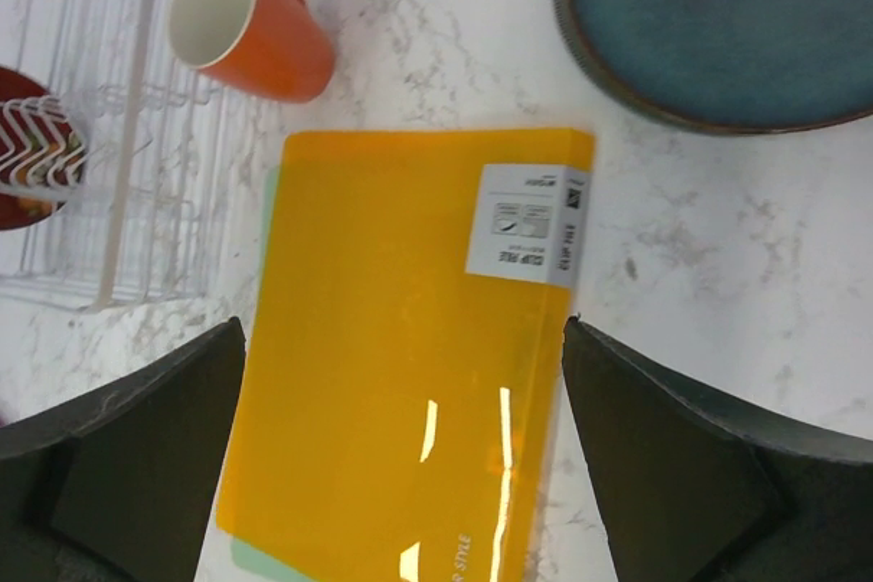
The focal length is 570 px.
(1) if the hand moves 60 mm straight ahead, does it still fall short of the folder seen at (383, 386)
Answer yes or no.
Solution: Yes
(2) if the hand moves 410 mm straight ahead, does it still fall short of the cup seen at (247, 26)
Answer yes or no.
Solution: No
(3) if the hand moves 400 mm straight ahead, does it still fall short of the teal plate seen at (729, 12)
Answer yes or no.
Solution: No
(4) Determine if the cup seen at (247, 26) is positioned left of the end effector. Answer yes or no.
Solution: Yes
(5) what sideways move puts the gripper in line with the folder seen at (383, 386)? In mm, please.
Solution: From here, 14 mm to the left.
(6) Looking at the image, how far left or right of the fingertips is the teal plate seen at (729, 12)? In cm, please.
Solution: It comes to 17.4 cm to the right.
